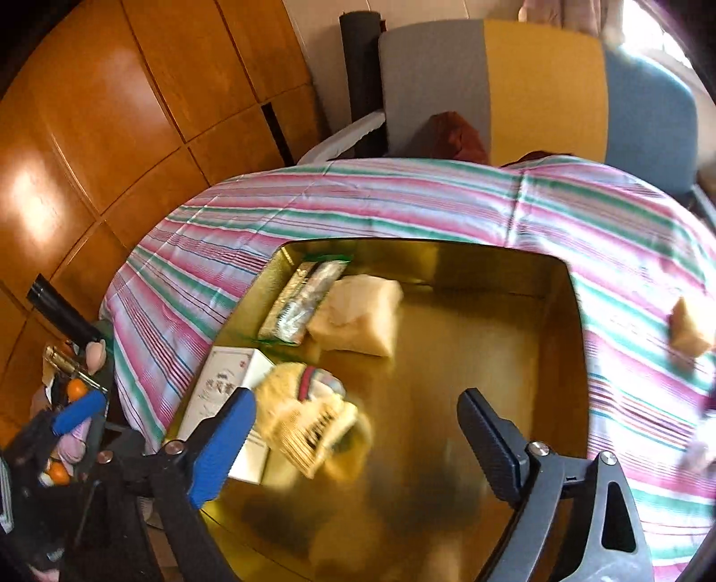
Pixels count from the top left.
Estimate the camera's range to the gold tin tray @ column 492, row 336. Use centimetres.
21 cm.
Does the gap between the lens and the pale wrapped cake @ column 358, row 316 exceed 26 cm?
No.
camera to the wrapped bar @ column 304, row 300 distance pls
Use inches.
9 in.
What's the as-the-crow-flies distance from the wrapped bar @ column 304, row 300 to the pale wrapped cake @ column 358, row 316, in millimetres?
61 mm.
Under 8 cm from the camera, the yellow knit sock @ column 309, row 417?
No.
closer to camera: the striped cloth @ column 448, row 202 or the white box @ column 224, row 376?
The white box.
